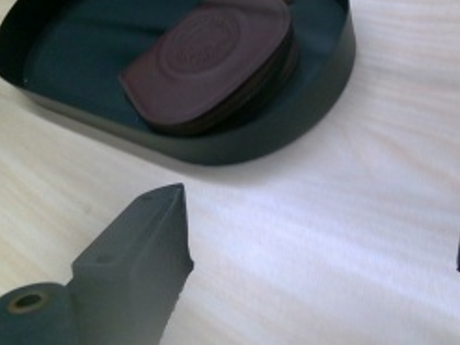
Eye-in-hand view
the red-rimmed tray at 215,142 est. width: No red-rimmed tray in view
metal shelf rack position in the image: Not in the image
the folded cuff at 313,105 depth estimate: Not in frame
